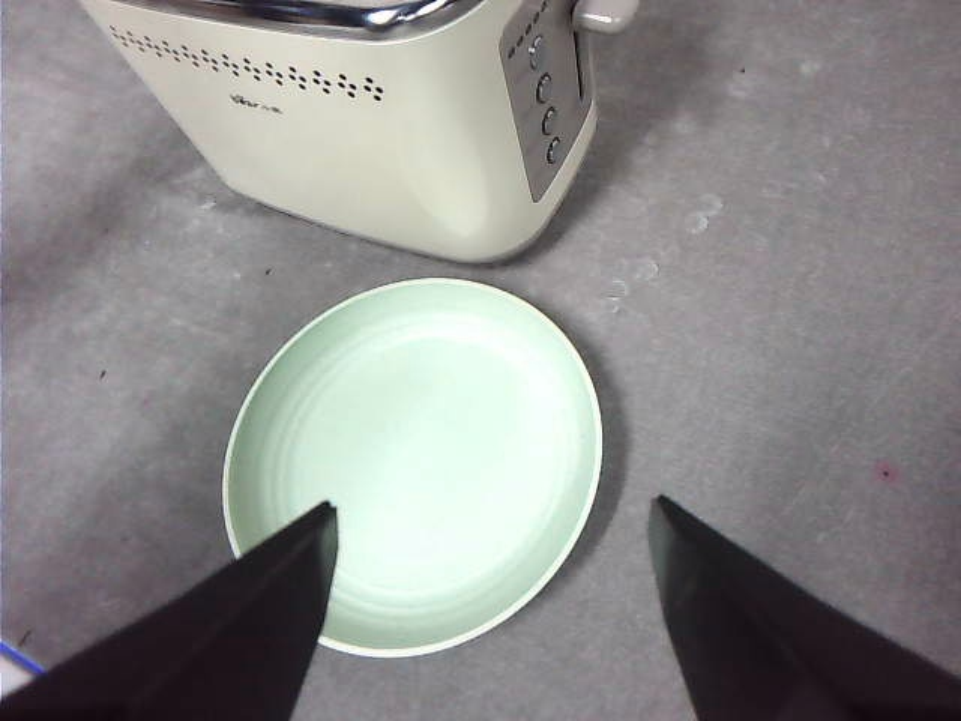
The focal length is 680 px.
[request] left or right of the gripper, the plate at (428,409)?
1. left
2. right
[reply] 1
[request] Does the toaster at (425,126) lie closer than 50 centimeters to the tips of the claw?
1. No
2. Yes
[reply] 2
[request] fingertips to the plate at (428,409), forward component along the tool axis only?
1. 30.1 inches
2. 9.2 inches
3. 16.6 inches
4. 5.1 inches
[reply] 2
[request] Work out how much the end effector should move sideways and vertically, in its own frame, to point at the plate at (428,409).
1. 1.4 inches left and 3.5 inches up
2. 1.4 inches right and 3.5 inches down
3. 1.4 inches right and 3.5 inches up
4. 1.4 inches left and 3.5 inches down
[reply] 4
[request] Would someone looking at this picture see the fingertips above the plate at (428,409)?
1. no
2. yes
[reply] 1
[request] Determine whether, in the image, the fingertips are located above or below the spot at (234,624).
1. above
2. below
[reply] 1
